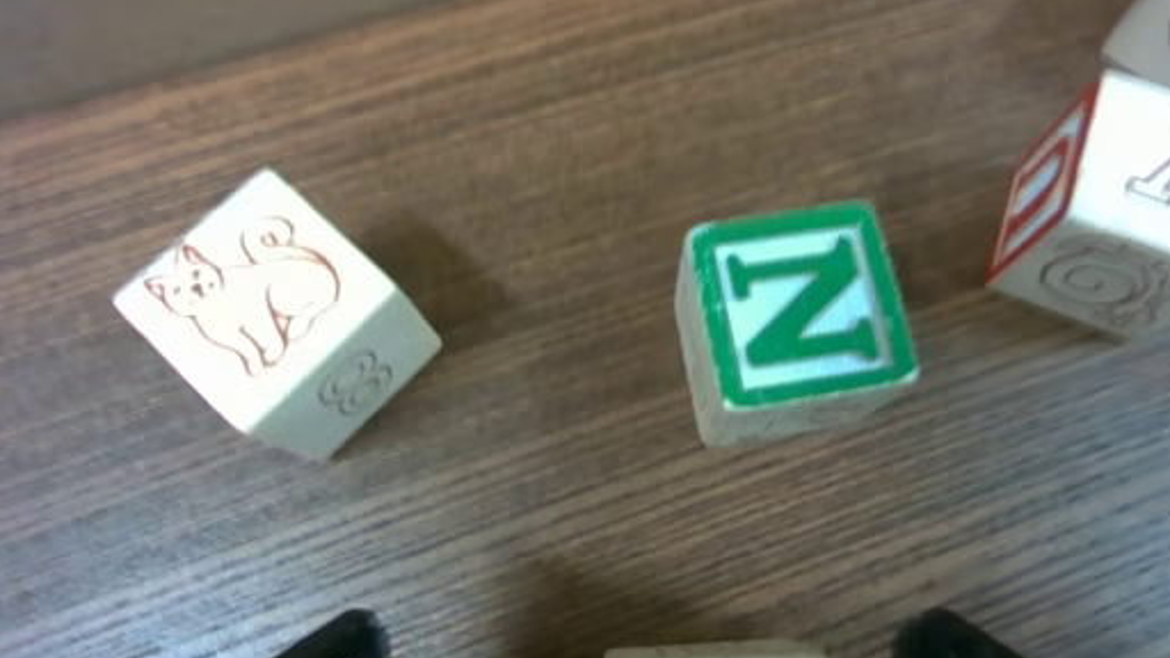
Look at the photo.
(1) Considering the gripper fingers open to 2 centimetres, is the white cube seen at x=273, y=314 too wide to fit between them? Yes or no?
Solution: yes
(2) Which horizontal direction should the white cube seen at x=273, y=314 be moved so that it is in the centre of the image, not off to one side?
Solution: right
